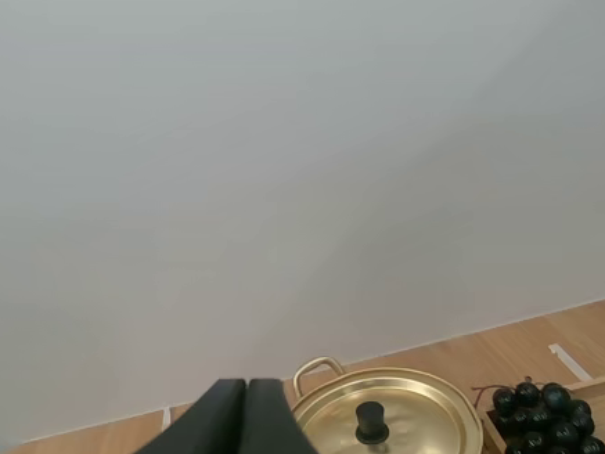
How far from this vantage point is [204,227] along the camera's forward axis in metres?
0.56

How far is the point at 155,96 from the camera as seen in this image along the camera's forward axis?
1.660 ft

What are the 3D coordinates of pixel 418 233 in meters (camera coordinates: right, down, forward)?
(0.128, 0.007, 0.594)

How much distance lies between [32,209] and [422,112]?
0.40 metres

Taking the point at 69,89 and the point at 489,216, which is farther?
the point at 489,216

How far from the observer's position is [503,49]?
0.53 m

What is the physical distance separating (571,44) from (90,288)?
21.59 inches

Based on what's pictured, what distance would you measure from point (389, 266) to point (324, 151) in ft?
0.50

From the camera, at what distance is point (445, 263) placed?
0.61m

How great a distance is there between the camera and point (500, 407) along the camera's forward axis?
466 mm

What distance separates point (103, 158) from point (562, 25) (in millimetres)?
462

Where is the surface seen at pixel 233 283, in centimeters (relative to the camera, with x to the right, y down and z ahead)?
(-7.5, 6.2, 58.7)

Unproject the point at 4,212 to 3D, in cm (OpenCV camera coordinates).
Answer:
(-29.0, -1.4, 52.6)

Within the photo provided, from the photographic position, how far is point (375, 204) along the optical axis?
57.5 cm

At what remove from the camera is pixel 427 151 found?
1.841 ft

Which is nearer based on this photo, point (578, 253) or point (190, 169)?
point (190, 169)

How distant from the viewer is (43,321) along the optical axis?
574 millimetres

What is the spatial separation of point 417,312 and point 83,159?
1.304ft

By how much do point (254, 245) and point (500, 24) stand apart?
1.066 feet

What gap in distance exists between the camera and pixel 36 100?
1.618ft

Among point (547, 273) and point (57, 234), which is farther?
point (547, 273)
